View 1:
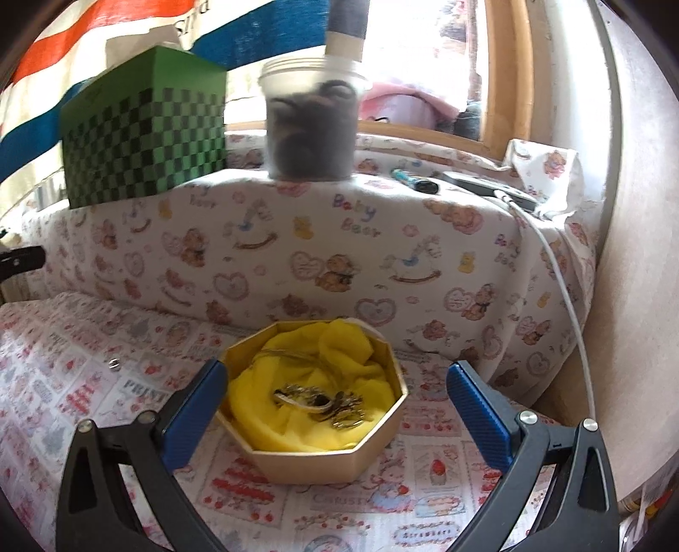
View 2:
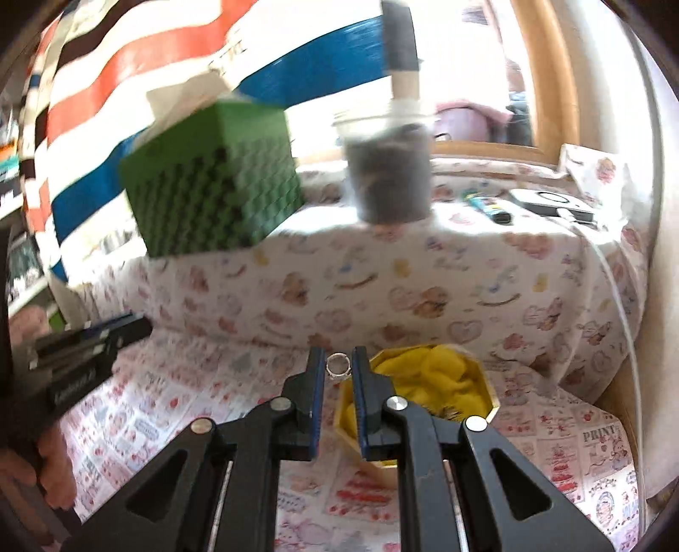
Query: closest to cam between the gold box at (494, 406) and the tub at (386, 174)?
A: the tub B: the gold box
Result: B
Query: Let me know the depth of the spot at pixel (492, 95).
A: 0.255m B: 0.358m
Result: A
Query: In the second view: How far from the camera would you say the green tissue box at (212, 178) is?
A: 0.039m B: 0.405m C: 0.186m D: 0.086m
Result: C
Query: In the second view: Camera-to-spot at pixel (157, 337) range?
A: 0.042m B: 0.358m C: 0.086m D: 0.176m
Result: B
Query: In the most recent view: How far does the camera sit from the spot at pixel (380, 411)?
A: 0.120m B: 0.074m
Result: B
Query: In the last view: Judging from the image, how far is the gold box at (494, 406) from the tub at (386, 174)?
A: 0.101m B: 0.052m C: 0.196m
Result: C
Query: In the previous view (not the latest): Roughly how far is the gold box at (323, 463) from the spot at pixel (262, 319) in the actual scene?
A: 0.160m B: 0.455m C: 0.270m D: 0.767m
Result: A
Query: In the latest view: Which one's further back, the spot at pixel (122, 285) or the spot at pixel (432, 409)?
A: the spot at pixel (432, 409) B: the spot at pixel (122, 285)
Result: B
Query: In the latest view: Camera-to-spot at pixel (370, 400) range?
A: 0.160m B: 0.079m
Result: B
